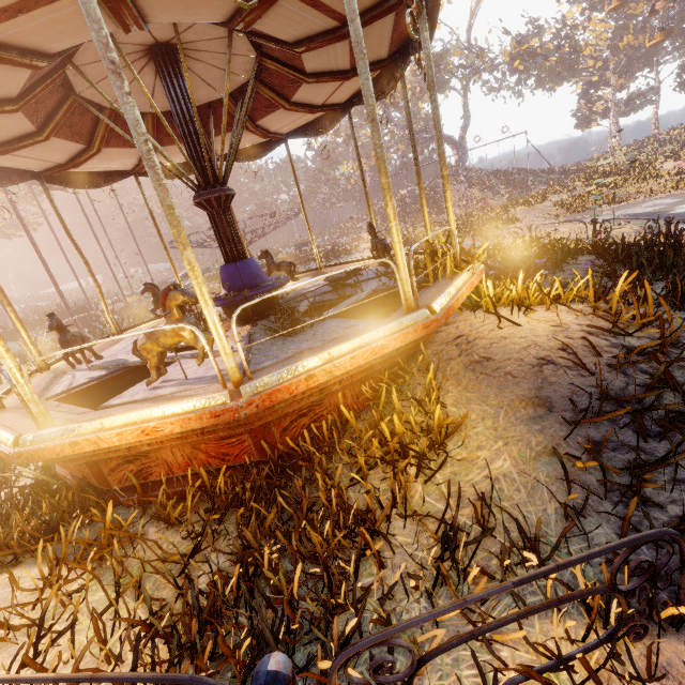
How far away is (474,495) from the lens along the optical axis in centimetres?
258

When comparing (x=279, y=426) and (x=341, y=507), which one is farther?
(x=279, y=426)

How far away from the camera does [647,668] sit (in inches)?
56.8

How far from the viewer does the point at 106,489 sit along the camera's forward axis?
3.77 meters

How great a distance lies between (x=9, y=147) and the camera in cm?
500

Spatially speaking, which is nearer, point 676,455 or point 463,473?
point 676,455

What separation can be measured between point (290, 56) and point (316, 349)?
4659 millimetres

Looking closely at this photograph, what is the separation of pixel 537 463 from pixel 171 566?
303cm

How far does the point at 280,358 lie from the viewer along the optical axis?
3.62 m

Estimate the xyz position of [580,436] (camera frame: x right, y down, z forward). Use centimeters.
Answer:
(183, 72, 262)

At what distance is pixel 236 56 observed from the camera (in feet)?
17.7

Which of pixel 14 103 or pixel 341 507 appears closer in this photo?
pixel 341 507

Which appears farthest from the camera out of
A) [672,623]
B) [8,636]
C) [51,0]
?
[51,0]

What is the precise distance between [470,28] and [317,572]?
6101 cm

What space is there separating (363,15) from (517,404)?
4.90m

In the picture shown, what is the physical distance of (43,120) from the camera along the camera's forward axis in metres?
4.95

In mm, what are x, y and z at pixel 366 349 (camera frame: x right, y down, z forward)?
(219, 63, 3113)

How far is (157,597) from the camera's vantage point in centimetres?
256

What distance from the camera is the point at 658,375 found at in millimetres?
2434

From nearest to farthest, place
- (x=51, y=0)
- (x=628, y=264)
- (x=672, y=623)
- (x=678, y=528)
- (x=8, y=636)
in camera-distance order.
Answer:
(x=672, y=623) < (x=678, y=528) < (x=8, y=636) < (x=51, y=0) < (x=628, y=264)

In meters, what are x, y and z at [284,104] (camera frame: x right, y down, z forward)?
(-1.11, -4.54, 6.53)

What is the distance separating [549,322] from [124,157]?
8185 millimetres

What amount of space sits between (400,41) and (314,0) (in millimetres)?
2387
